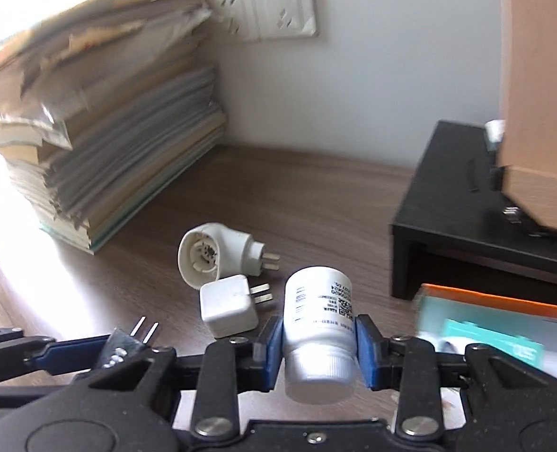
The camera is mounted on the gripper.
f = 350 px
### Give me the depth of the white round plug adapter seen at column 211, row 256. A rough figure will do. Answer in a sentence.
Seen from the camera, the white round plug adapter seen at column 211, row 256 lies at a depth of 0.32 m.

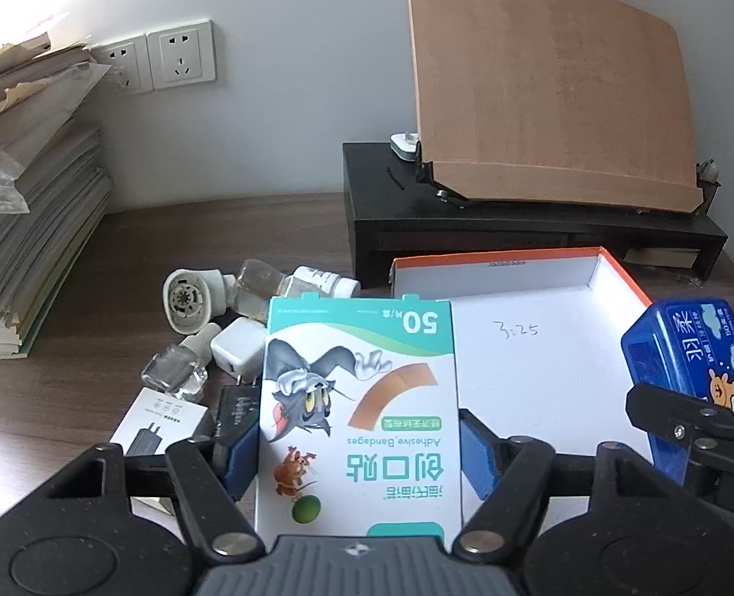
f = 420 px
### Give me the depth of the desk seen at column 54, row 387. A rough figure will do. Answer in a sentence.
Seen from the camera, the desk seen at column 54, row 387 lies at a depth of 0.29 m.

